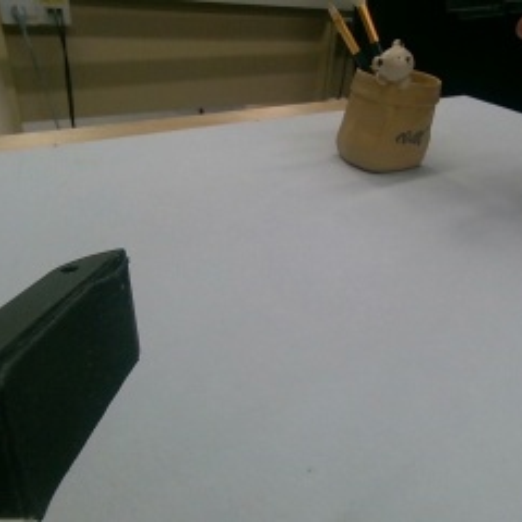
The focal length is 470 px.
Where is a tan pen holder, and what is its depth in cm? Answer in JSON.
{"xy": [386, 129], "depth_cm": 39.6}
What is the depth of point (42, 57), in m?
1.348
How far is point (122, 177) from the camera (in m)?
0.348
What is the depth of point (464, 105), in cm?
66.4
